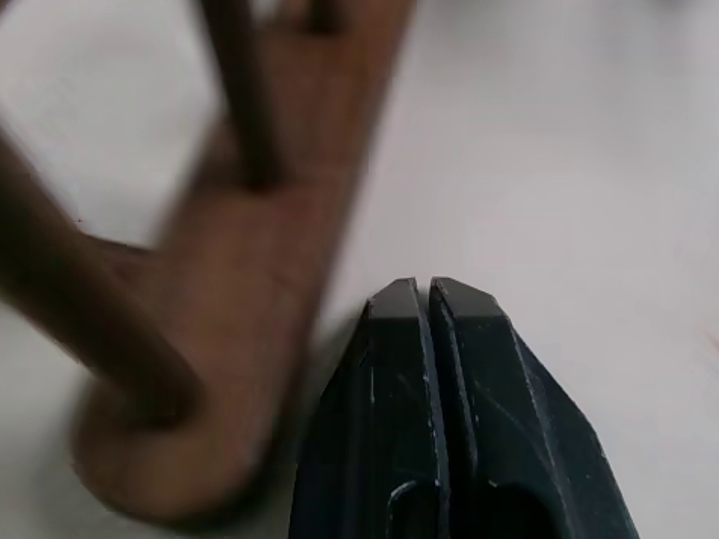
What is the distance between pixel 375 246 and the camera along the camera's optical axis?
0.10 m

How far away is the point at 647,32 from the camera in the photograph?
13.7cm

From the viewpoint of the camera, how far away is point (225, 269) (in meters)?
0.09

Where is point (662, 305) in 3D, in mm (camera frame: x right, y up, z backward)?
(54, -6, -105)

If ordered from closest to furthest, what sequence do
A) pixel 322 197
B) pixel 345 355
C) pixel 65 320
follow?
pixel 65 320 → pixel 345 355 → pixel 322 197

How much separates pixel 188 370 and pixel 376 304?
26 mm

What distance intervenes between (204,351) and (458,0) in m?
0.10

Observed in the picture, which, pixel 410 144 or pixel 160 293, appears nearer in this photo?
pixel 160 293

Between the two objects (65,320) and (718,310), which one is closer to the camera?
(65,320)

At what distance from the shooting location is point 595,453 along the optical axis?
2.48 inches

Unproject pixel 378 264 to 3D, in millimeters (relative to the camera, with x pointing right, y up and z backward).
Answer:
(3, 1, -104)

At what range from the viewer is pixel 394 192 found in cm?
11.1

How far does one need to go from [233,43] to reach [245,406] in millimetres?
47

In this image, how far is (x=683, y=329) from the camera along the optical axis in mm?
103

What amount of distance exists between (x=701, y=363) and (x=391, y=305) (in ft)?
0.19

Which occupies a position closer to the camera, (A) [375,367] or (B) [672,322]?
(A) [375,367]

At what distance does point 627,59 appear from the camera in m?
0.13

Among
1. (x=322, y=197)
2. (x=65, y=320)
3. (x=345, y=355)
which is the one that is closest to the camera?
(x=65, y=320)

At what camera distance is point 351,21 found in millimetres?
119

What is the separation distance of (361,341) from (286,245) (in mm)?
25

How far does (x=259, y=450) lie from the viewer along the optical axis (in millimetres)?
80

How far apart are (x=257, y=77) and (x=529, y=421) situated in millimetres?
55

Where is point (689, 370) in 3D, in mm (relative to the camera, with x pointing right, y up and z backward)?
(55, -17, -100)
